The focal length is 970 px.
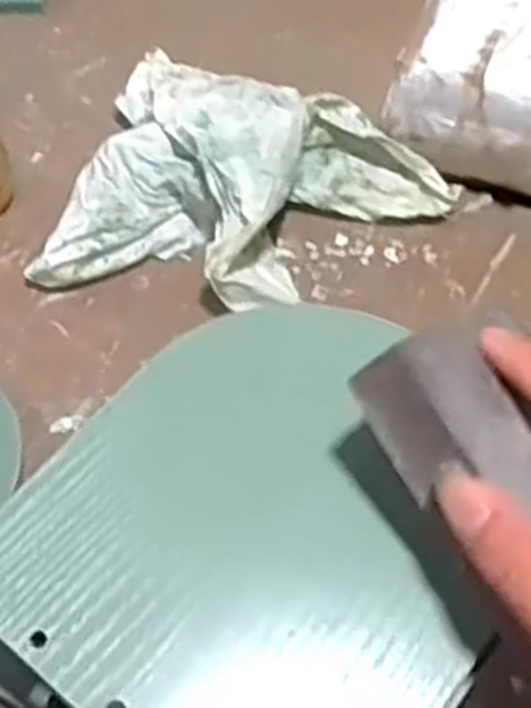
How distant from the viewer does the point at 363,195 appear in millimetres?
654

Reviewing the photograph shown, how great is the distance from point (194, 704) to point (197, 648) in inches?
0.63

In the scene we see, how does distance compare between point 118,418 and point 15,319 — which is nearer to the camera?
point 118,418

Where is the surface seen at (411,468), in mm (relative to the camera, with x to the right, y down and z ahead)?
(43, 33, 294)

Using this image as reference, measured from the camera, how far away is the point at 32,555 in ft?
1.026

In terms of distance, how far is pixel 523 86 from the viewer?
0.589 m

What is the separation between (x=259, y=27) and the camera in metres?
0.751

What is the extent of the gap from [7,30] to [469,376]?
590 mm

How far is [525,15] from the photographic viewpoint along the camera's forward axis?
0.611m

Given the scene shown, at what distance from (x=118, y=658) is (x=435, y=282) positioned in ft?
1.287

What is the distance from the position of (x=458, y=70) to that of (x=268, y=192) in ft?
0.457

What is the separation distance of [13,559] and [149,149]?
1.203 ft

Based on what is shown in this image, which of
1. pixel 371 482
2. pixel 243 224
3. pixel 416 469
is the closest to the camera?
pixel 416 469

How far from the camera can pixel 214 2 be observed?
0.773 m

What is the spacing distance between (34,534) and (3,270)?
1.145ft

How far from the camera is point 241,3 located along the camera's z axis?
2.525 ft

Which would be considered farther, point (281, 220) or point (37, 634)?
point (281, 220)

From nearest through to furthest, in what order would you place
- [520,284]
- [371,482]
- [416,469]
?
[416,469] → [371,482] → [520,284]

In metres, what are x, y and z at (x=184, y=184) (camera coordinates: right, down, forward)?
(-0.052, -0.109, 0.617)

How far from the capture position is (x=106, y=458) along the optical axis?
33.1cm

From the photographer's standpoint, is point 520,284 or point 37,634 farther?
point 520,284

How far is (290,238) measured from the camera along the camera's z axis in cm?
64.3

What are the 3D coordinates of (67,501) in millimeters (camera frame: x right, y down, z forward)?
(-66, 49, 323)
